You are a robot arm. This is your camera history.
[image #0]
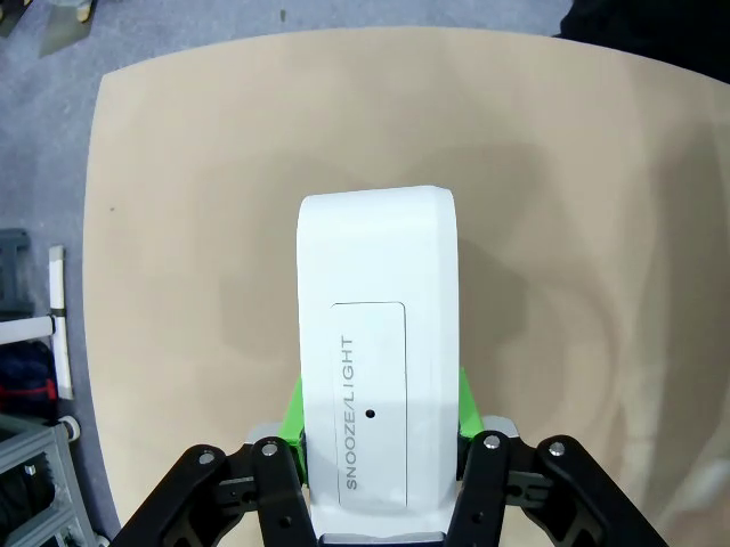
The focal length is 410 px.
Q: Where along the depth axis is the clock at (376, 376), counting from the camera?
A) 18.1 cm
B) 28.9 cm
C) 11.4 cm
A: C)
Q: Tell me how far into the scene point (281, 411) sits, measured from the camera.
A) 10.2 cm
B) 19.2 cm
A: B)
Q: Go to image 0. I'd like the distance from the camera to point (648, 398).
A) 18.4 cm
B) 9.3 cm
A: A)
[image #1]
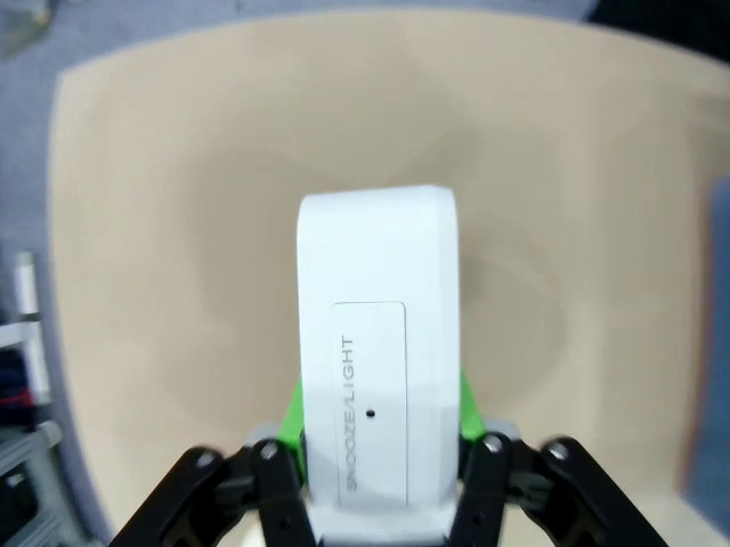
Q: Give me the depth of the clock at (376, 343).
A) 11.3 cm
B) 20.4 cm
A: A)
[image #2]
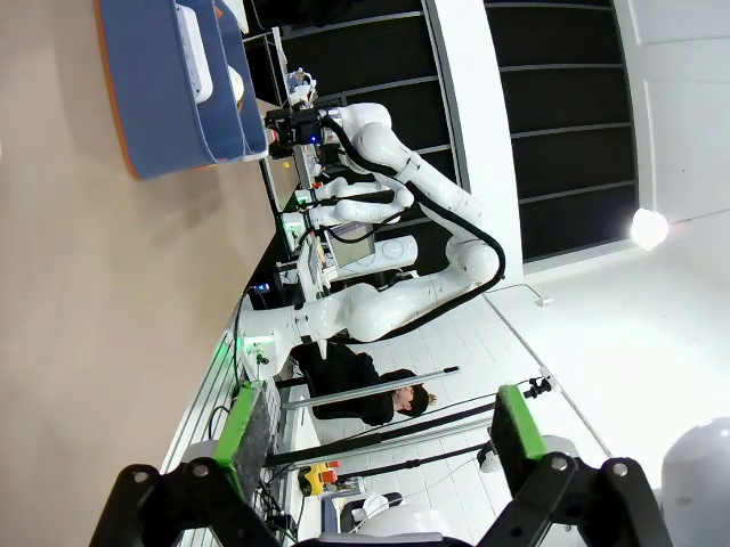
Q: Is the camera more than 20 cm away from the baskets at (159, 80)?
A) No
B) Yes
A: B)
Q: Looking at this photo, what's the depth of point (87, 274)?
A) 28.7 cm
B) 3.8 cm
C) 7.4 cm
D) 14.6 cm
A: A)
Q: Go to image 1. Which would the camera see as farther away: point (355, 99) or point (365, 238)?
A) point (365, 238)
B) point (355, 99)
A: B)
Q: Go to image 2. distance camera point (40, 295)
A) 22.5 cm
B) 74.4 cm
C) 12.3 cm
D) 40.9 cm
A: A)
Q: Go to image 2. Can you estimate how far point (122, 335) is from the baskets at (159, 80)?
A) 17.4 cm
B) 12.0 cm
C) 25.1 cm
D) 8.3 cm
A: C)
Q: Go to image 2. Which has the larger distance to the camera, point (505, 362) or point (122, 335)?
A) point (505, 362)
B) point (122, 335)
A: A)
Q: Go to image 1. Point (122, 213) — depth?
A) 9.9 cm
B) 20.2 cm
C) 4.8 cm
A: B)
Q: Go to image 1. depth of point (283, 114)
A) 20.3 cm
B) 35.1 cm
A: A)
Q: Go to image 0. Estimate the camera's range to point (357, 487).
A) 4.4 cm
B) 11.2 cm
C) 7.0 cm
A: B)
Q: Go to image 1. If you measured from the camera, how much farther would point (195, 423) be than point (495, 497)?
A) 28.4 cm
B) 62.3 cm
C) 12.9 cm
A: C)
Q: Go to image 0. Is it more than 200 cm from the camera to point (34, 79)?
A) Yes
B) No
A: B)
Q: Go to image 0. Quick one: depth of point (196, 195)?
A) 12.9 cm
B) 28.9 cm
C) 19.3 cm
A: C)
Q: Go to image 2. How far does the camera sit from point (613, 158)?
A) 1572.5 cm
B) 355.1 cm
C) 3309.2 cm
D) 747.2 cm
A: B)
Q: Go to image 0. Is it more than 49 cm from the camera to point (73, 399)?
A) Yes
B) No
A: A)
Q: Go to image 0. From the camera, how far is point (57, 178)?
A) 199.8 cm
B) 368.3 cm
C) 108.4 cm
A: C)
